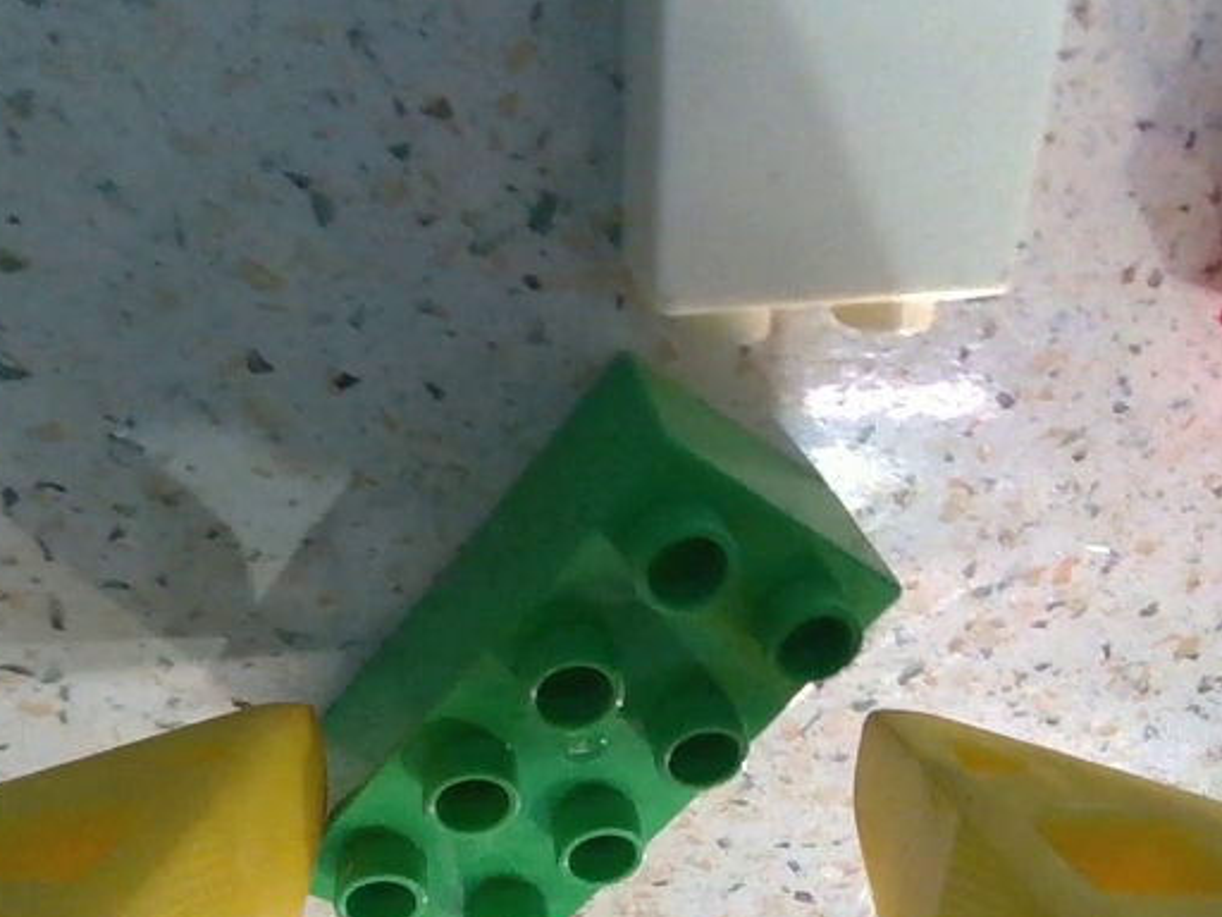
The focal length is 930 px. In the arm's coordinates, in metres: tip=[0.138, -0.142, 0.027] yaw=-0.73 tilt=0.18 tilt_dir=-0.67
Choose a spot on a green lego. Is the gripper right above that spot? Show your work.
Green lego: pixel (612, 705)
Spot straight below the gripper: (584, 745)
Error right in the image ≈ 0.002 m
Error up in the image ≈ 0.010 m
Image right, in the arm's axes = (cos(yaw), sin(yaw)) = (cos(-0.73), sin(-0.73)) = (0.745, -0.667)
Image up, in the arm's axes = (-sin(yaw), cos(yaw)) = (0.667, 0.745)
Move = error right · image right + error up · image up = 0.002 · (0.745, -0.667) + 0.010 · (0.667, 0.745) = (0.008, 0.006) m
Target = tip + move = (0.138, -0.142) + (0.008, 0.006) = (0.146, -0.136) m
Distance to move = √(0.008² + 0.006²) = 0.010 m
Lined up (within 0.02 m)? 0.010 < 0.02, so yes
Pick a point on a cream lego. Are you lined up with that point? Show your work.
Cream lego: pixel (850, 72)
Spot straight below the gripper: (584, 745)
Error right in the image ≈ 0.021 m
Error up in the image ≈ 0.064 m
Image right, in the arm's axes = (cos(yaw), sin(yaw)) = (cos(-0.73), sin(-0.73)) = (0.745, -0.667)
Image up, in the arm's axes = (-sin(yaw), cos(yaw)) = (0.667, 0.745)
Move = error right · image right + error up · image up = 0.021 · (0.745, -0.667) + 0.064 · (0.667, 0.745) = (0.058, 0.034) m
Target = tip + move = (0.138, -0.142) + (0.058, 0.034) = (0.196, -0.108) m
Distance to move = √(0.058² + 0.034²) = 0.067 m
Lined up (within 0.02 m)? 0.067 ≥ 0.02, so no
